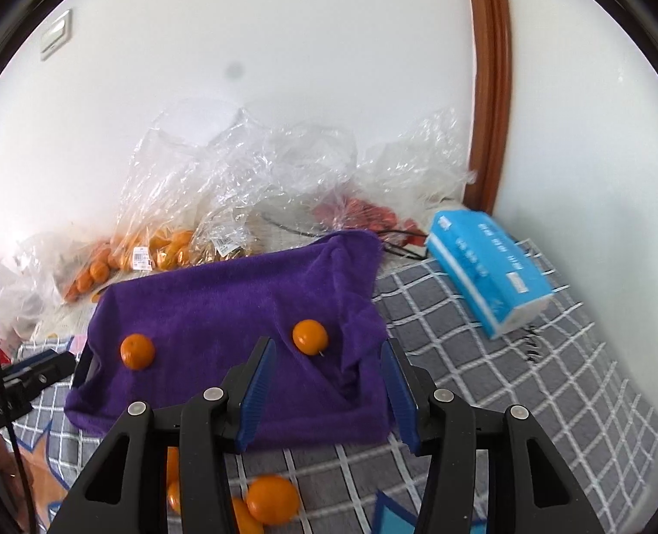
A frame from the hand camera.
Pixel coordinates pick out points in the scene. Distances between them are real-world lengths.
Q: distance between the spot at [178, 309] and the spot at [344, 97]? Roughly is fine.
The Euclidean distance from the spot at [178, 309] to the spot at [344, 97] measures 40cm.
What is the depth value of the spot at [344, 97]? Roughly is fine.
The camera is separated from the spot at [344, 97] by 37cm.
Find the depth of the spot at [418, 99]. Roughly is fine.
The range from the camera to the spot at [418, 99] is 39cm.
Which one is farther, camera-wise: the spot at [246, 341] or the spot at [178, 309]?
Given the spot at [246, 341] and the spot at [178, 309], the farther one from the lens is the spot at [178, 309].
Is the spot at [118, 401] nearer to the camera than the spot at [237, 444], or the other way round?
Comparing the spot at [237, 444] and the spot at [118, 401], the smaller distance from the camera belongs to the spot at [237, 444].
What depth would a depth sensor at the camera report for the spot at [522, 153]? Roughly is fine.
The distance from the camera to the spot at [522, 153] is 37cm.
